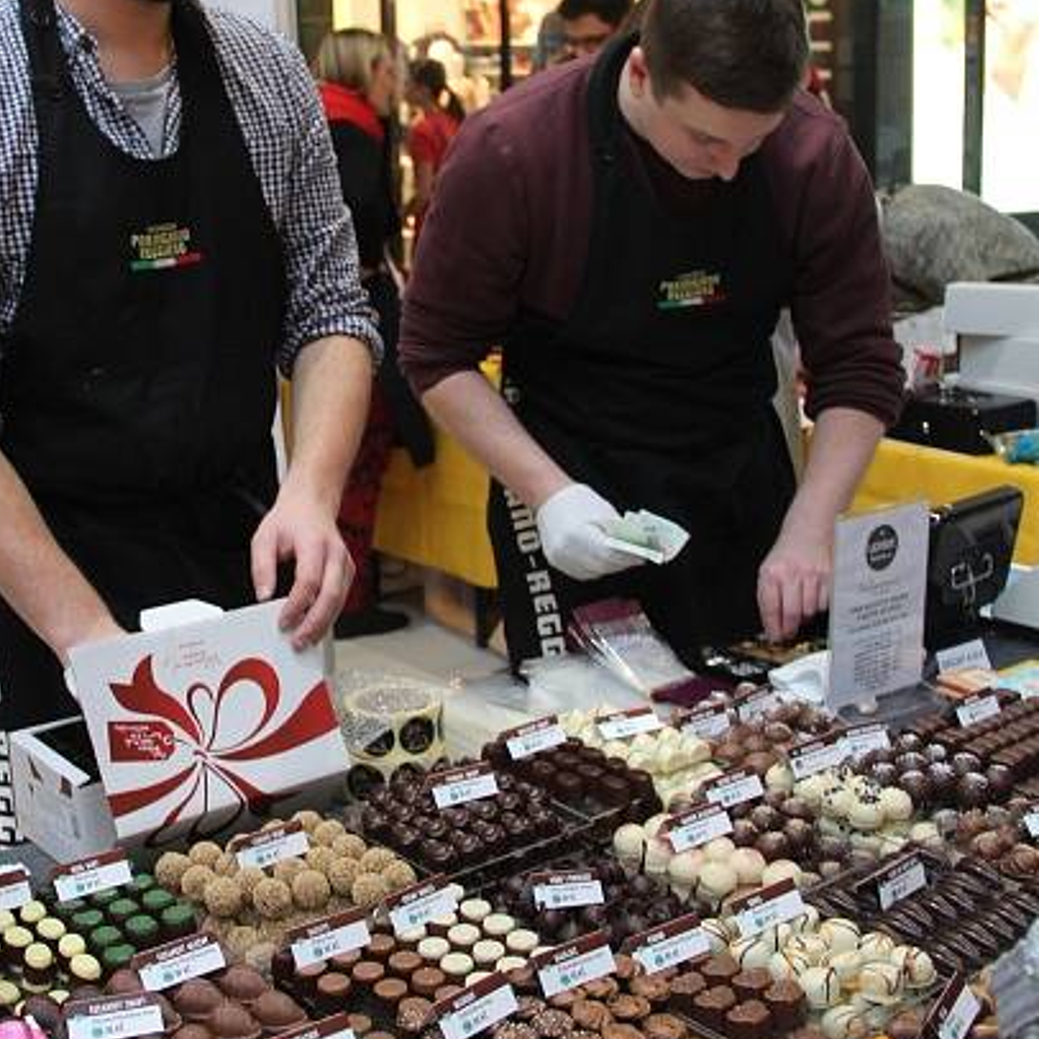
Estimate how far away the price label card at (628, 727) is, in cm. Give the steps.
Endpoints: (595, 732), (662, 719)
Physical size ≈ 7.8 cm
Size in pixels = √((662 − 595)² + (732 − 719)²) = 68 px
Focal length ≈ 1820 px
Distance from the camera = focal length × physical size / size in pixels = 1820 × 7.8 / 68 = 208.8 cm
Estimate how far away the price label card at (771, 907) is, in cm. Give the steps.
Endpoints: (729, 926), (802, 894)
Physical size ≈ 7.2 cm
Size in pixels = √((802 − 729)² + (926 − 894)²) = 80 px
Distance from the camera = focal length × physical size / size in pixels = 1820 × 7.2 / 80 = 163.8 cm
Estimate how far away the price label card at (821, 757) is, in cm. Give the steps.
Endpoints: (789, 769), (846, 749)
Physical size ≈ 6.5 cm
Size in pixels = √((846 − 789)² + (769 − 749)²) = 60 px
Distance from the camera = focal length × physical size / size in pixels = 1820 × 6.5 / 60 = 197.2 cm
